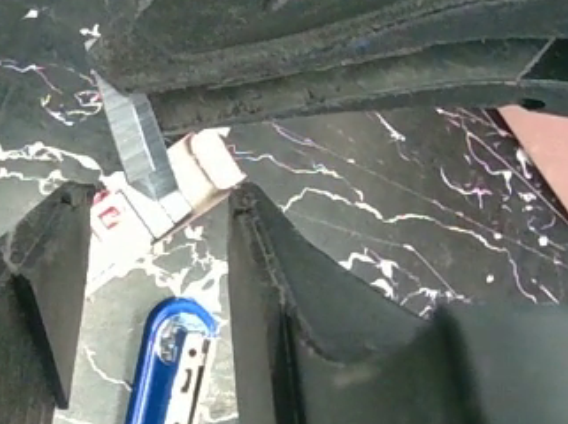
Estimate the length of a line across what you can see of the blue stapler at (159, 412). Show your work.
Real size ≈ 3.4 cm
Endpoints: (130, 406), (194, 421)
Apparent size = √((194 − 130)² + (421 − 406)²) = 66 px
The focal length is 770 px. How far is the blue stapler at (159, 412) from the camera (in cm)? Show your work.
Distance from the camera = focal length × real size / apparent size = 770 × 3.4 / 66 = 39.7 cm
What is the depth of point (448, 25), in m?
0.124
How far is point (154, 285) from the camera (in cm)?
40.3
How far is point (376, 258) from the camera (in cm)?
44.8
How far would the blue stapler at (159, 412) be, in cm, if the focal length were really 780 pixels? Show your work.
Distance from the camera = focal length × real size / apparent size = 780 × 3.4 / 66 = 40.2 cm
